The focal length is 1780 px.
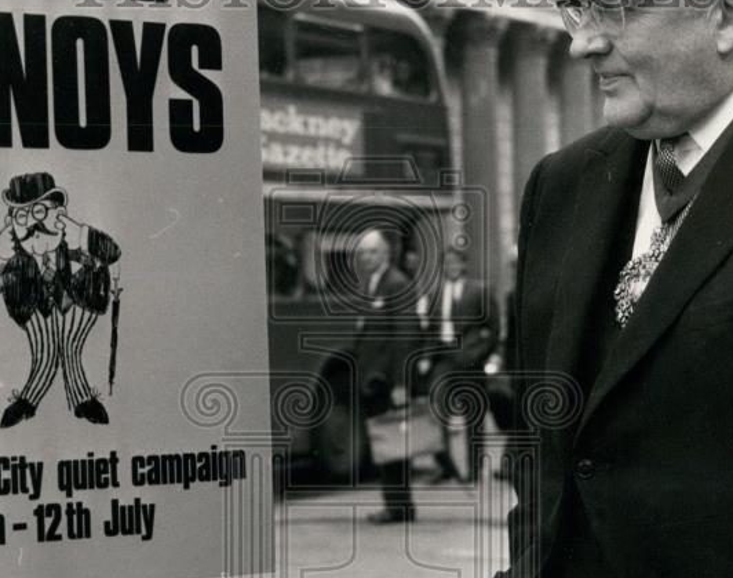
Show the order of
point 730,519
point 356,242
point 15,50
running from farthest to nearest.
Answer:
point 356,242 → point 15,50 → point 730,519

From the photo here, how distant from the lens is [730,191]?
2.49 metres

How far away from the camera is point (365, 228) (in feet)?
39.7

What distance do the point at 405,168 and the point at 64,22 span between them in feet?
34.8

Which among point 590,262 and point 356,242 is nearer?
point 590,262

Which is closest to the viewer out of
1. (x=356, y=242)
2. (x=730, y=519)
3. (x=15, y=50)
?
(x=730, y=519)

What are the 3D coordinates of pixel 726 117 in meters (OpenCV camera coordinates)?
(0.52, -0.25, 2.56)

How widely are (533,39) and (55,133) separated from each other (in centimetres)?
655

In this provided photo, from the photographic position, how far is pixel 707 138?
8.41 ft

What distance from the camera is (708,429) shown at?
246 cm

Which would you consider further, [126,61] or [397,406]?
[397,406]

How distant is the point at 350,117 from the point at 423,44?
1.61 m

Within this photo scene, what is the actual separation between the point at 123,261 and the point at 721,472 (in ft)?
3.89

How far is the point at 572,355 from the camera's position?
261 centimetres

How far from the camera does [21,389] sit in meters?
3.02

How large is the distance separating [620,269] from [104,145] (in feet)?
3.22

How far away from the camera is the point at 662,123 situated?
254 centimetres

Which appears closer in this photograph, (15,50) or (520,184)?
(15,50)

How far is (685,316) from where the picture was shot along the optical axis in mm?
2470

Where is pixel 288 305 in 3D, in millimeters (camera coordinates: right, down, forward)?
(-553, 117, 12648)

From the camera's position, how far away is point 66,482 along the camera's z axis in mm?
3036

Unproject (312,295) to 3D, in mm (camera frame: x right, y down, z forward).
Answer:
(-399, 50, 13037)

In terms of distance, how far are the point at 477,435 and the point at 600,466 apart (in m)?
7.88
